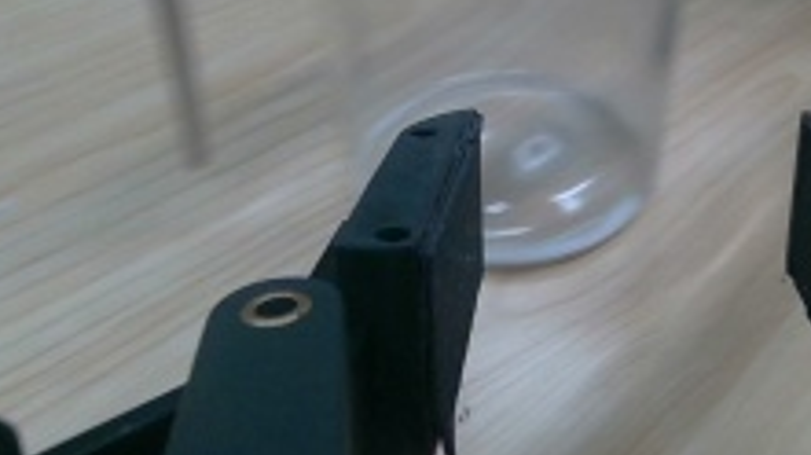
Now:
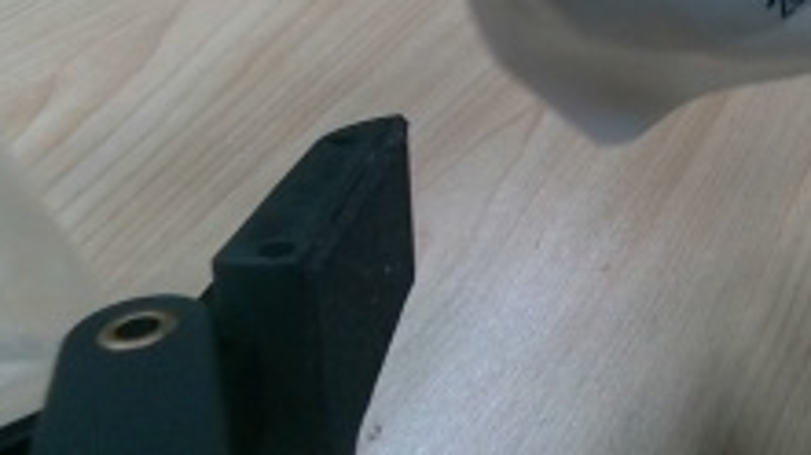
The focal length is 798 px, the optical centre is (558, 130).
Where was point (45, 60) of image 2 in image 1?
out of view
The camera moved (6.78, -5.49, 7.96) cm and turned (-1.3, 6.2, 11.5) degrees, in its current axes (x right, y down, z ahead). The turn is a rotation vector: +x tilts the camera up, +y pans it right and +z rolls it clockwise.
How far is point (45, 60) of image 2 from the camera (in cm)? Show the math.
Same point in image 1: out of view, so can't triangulate
Depth by eye ≈ 22.7 cm
